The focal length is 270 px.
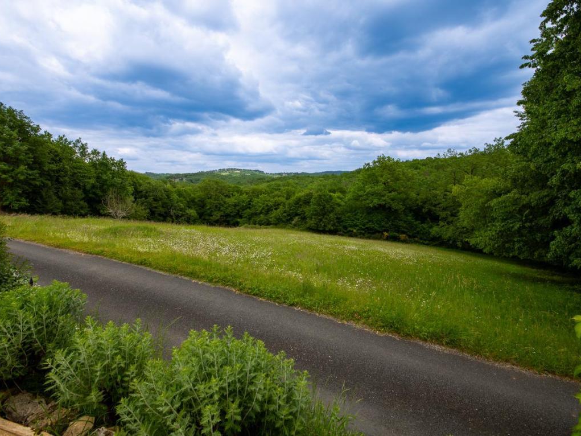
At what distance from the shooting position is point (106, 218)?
25.6 metres

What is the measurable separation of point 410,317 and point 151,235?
50.2ft

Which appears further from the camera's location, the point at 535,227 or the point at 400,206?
the point at 400,206

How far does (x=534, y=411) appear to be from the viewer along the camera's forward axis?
4629 millimetres

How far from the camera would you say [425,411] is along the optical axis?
4347 mm

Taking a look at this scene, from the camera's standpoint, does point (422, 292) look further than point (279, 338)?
Yes

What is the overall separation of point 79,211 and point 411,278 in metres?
50.0

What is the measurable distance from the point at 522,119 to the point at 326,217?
39243 mm

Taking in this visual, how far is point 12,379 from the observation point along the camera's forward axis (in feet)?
8.91

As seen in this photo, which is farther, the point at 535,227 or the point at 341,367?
the point at 535,227

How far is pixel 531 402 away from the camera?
15.8 feet

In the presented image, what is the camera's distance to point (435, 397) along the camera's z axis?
4682 mm

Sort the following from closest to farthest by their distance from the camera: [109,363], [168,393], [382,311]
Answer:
[168,393]
[109,363]
[382,311]

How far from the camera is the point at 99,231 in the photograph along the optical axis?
1554 cm

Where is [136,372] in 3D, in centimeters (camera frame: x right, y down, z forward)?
(-156, 156, 258)

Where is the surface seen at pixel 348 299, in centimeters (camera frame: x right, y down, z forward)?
(167, 240, 793)

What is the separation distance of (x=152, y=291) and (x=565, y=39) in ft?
61.0

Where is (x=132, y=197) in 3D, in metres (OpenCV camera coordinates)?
(-33.97, -4.45, 54.78)

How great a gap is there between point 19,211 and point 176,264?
31.9 metres

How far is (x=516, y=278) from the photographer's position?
17.6 m

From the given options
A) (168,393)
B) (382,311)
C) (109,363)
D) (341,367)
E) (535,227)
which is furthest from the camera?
(535,227)

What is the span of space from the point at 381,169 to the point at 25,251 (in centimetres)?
5082

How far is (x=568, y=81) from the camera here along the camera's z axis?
396 inches
